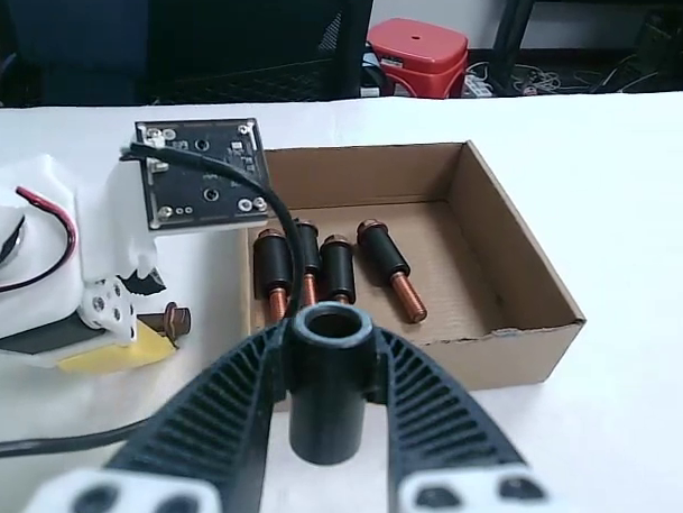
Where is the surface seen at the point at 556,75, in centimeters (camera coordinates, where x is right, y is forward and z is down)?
(95.2, 223.4, -79.8)

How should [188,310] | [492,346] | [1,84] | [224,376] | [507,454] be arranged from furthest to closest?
[1,84] > [188,310] > [492,346] > [224,376] > [507,454]

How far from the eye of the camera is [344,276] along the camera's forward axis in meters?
0.28

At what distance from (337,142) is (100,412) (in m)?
0.26

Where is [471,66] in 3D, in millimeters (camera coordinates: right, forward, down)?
(548, 2131, -799)

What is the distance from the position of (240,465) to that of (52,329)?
11.8cm

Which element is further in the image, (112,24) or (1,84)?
(1,84)

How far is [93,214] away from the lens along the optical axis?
0.572ft

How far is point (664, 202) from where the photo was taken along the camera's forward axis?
0.38 m

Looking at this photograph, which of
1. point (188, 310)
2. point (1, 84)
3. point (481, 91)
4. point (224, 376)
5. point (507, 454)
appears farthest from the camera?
point (481, 91)

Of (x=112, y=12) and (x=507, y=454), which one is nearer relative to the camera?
(x=507, y=454)

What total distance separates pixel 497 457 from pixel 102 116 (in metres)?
0.43

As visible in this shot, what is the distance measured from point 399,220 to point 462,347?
0.14 metres

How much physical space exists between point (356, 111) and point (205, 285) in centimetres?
23.0

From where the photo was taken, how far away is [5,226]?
0.15m

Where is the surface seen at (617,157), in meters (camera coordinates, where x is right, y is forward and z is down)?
(0.229, 0.419, -0.082)

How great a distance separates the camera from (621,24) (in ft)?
7.01

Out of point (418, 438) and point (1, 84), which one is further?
point (1, 84)

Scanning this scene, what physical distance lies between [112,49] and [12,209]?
1.176 feet

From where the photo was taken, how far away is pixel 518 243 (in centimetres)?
27.1

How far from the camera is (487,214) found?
0.993ft

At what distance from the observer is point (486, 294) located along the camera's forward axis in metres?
0.30

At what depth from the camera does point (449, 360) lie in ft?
0.74
